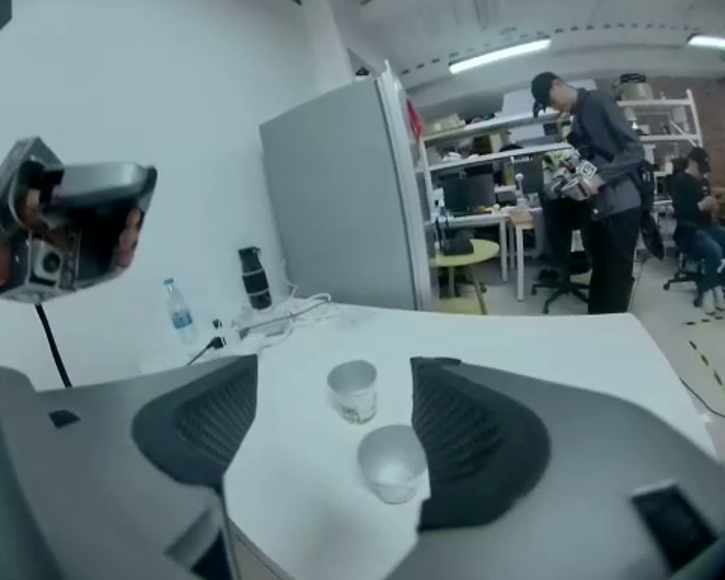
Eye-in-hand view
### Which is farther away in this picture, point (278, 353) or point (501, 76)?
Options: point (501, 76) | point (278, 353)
point (501, 76)

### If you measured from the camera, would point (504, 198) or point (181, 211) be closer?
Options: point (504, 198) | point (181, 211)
point (181, 211)

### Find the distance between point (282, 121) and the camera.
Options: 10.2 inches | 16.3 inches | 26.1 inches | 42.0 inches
26.1 inches

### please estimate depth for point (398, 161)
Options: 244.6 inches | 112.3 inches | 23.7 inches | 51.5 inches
23.7 inches

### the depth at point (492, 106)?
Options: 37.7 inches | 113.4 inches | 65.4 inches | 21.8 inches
113.4 inches

